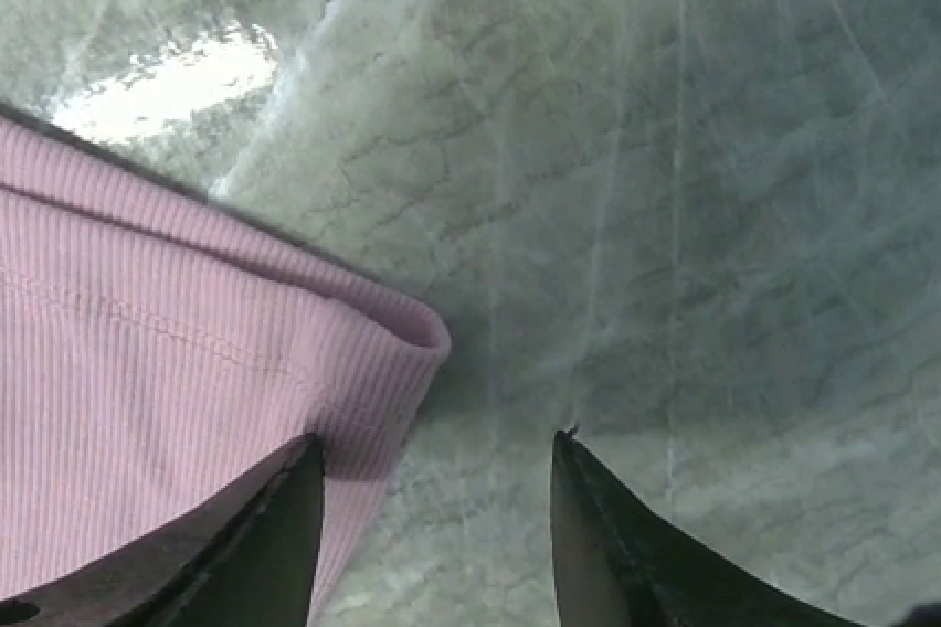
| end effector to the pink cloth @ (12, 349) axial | 1.5 cm |
